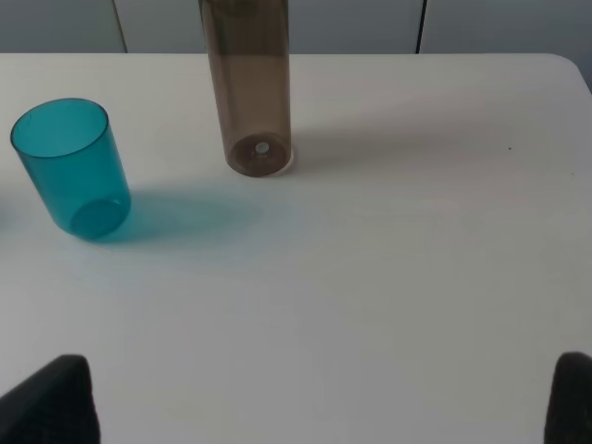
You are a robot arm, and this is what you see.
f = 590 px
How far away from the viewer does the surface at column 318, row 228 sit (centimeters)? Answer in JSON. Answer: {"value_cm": 48.7}
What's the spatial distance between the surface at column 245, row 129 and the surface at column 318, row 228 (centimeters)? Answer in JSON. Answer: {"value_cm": 10.5}
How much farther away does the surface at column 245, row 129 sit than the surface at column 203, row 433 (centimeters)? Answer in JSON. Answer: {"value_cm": 12.6}
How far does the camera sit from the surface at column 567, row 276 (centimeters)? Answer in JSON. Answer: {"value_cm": 45.5}
